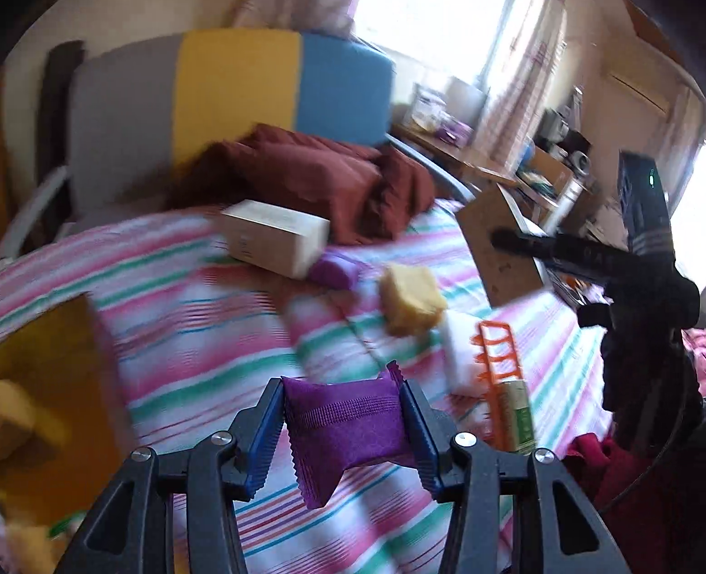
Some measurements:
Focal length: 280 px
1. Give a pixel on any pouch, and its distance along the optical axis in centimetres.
(x=344, y=421), 9.8 centimetres
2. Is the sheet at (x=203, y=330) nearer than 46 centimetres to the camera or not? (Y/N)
Y
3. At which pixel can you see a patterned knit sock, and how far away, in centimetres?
I can't tell, because I don't see any patterned knit sock.
